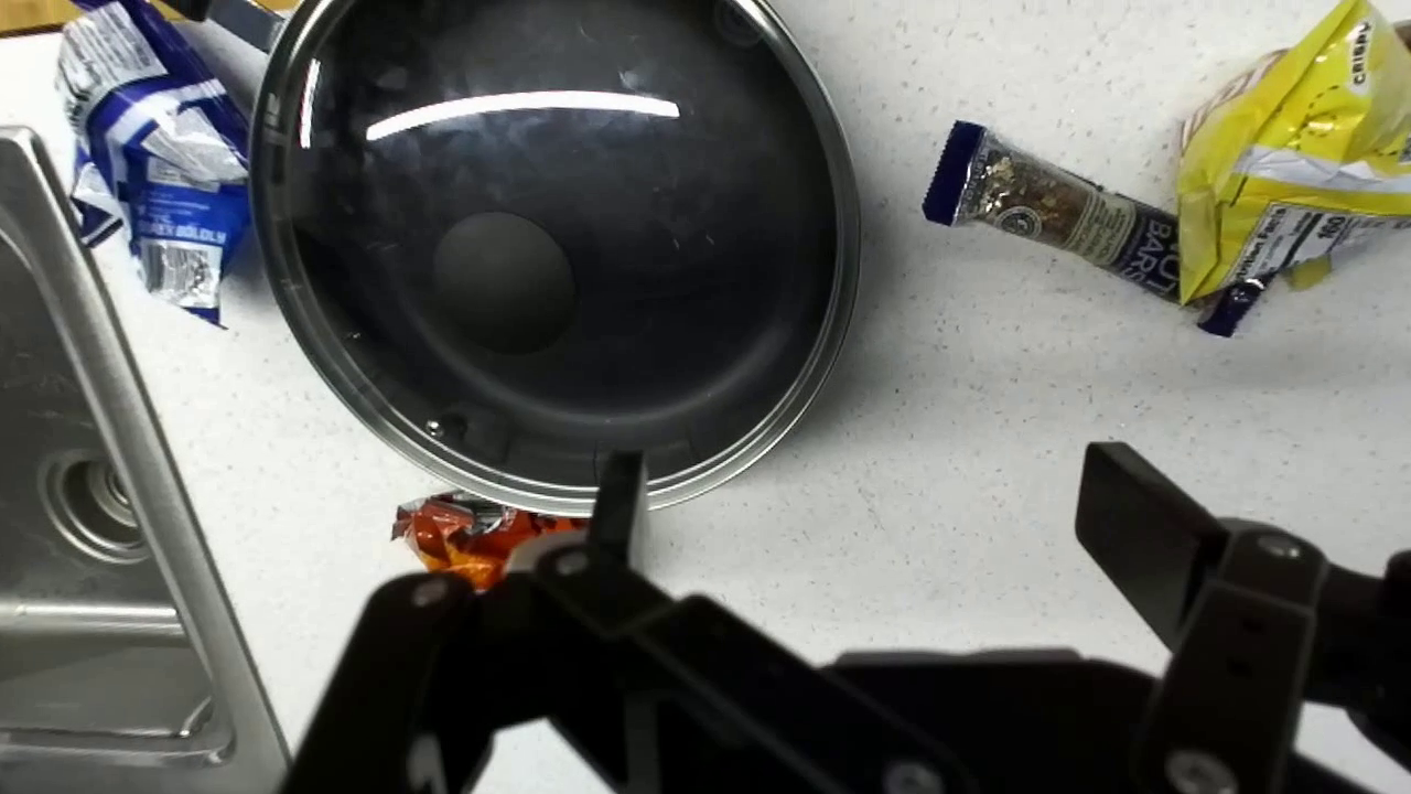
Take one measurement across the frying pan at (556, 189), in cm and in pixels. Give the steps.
Real size ~ 27.6 cm
Opposite edges: (265, 257), (858, 257)
Apparent size = 858 - 265 = 593 px
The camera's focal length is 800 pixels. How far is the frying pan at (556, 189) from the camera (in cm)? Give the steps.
Distance = focal length * real size / apparent size = 800 * 27.6 / 593 = 37.2 cm
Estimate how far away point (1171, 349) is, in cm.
40.8
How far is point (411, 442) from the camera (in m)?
0.415
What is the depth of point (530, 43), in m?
0.377
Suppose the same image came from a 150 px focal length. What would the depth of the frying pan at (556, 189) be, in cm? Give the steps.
Distance = focal length * real size / apparent size = 150 * 27.6 / 593 = 7.0 cm
